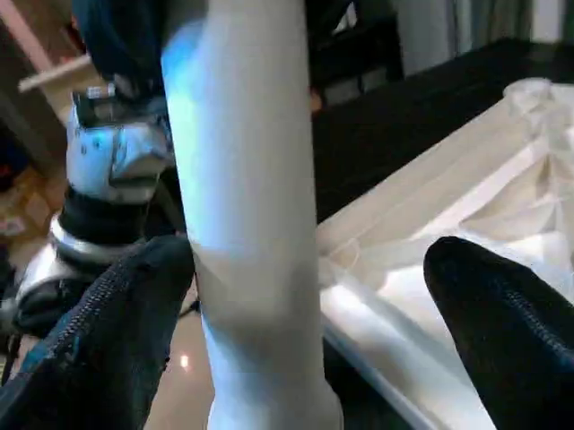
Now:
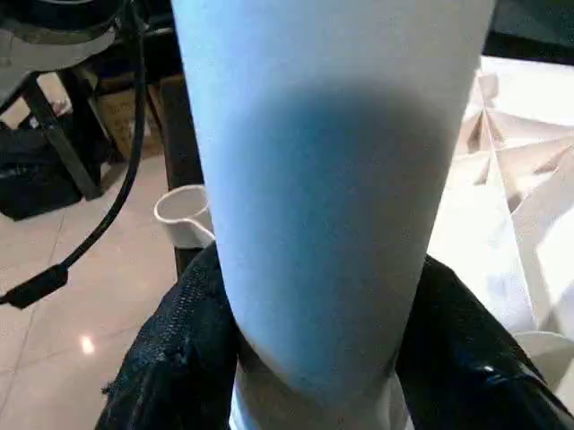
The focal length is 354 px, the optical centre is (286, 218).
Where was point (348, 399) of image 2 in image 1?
out of view
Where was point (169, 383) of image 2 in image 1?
on the gripper
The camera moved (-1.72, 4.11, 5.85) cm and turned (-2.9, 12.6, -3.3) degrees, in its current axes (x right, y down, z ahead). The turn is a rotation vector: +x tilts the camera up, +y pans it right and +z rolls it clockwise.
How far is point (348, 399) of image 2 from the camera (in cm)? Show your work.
Same point in image 1: out of view, so can't triangulate
Depth ~ 7.9 cm
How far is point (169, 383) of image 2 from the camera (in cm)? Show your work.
Same point in image 1: it moves with the camera, so can't triangulate
Depth ~ 6.0 cm
